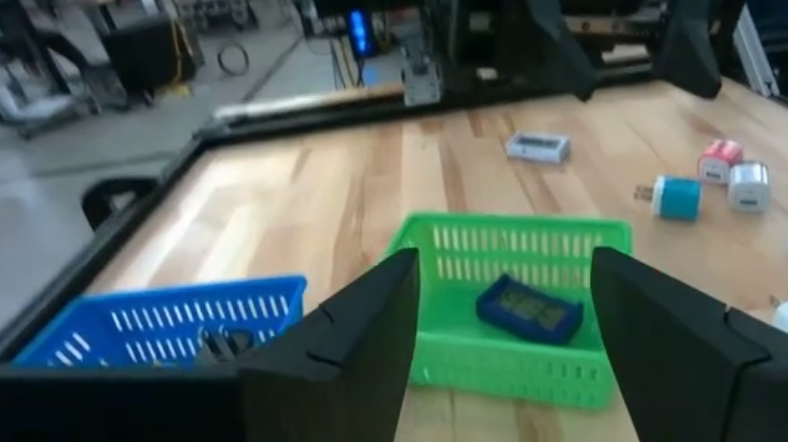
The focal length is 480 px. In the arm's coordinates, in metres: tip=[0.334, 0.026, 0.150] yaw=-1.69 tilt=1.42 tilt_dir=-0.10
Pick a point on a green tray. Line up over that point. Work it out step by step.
Green tray: pixel (471, 358)
Spot straight below the gripper: below the picture
Error right in the picture ≈ -0.024 m
Error up in the picture ≈ 0.085 m
Picture right, in the arm's axes = (cos(yaw), sin(yaw)) = (cos(-1.69), sin(-1.69)) = (-0.119, -0.993)
Picture up, in the arm's axes = (-sin(yaw), cos(yaw)) = (0.993, -0.119)
Move = error right * picture right + error up * picture up = -0.024 * (-0.119, -0.993) + 0.085 * (0.993, -0.119) = (0.087, 0.014) m
Goal = tip + move = (0.334, 0.026) + (0.087, 0.014) = (0.421, 0.040) m
Distance to move = sqrt(0.087^2 + 0.014^2) = 0.088 m
Lined up before moving (within 0.02 m)? 0.088 >= 0.02, so no
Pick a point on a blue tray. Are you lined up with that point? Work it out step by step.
Blue tray: pixel (137, 326)
Spot straight below the gripper: below the picture
Error right in the picture ≈ -0.238 m
Error up in the picture ≈ 0.133 m
Picture right, in the arm's axes = (cos(yaw), sin(yaw)) = (cos(-1.69), sin(-1.69)) = (-0.119, -0.993)
Picture up, in the arm's axes = (-sin(yaw), cos(yaw)) = (0.993, -0.119)
Move = error right * picture right + error up * picture up = -0.238 * (-0.119, -0.993) + 0.133 * (0.993, -0.119) = (0.160, 0.221) m
Goal = tip + move = (0.334, 0.026) + (0.160, 0.221) = (0.494, 0.247) m
Distance to move = sqrt(0.160^2 + 0.221^2) = 0.273 m
Lined up (within 0.02 m)? 0.273 >= 0.02, so no
